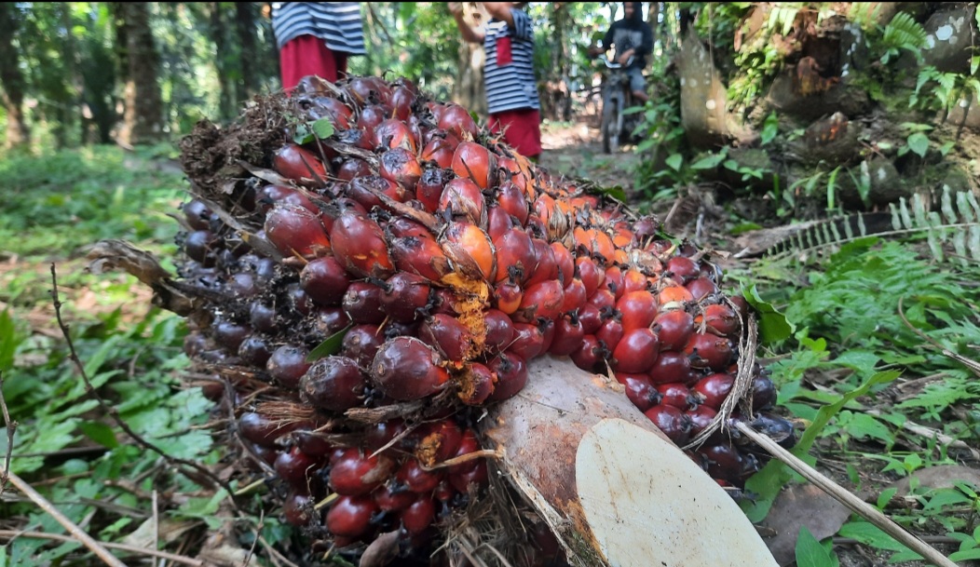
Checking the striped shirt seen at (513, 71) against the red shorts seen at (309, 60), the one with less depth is the red shorts.
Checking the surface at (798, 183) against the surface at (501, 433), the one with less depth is the surface at (501, 433).
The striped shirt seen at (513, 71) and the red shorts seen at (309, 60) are 1.3 metres apart.
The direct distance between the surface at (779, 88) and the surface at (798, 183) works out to 0.4 metres.
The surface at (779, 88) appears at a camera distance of 2.8 metres.
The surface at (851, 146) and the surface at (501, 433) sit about 2.2 metres from each other.
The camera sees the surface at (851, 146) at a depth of 2.6 metres.
